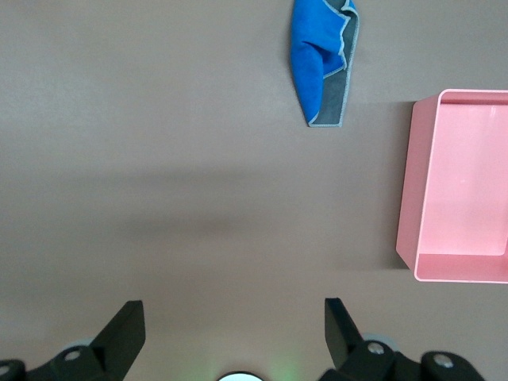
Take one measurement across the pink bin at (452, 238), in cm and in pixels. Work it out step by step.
Actual span ≈ 32.7 cm
Edge pixels: (452, 90), (452, 281)
Apparent span = 281 − 90 = 191 px
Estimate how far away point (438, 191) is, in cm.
59.9
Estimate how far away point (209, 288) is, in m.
0.661
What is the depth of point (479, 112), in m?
0.565
